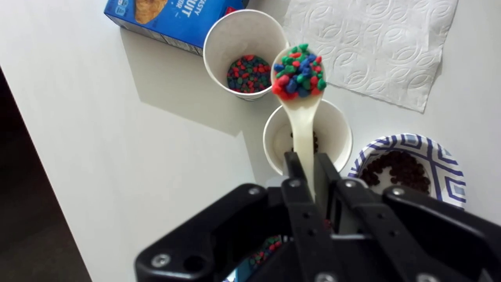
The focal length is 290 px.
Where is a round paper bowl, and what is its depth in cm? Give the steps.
Position in the image: (448, 176)
Endpoints: (358, 156), (463, 176)
Size in the image = √((463 - 358)² + (176 - 156)²) = 107 px
Real size ≈ 13.1 cm
Distance from the camera = focal length × real size / size in the image = 290 × 13.1 / 107 = 35.5 cm
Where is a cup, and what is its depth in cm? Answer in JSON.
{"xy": [224, 45], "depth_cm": 33.5}
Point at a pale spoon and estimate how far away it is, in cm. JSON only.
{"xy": [303, 121], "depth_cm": 18.2}
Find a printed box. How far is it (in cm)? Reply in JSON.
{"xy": [177, 19], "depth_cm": 36.4}
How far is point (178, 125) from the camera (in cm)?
40.4
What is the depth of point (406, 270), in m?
0.072
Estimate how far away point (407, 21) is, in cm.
39.8
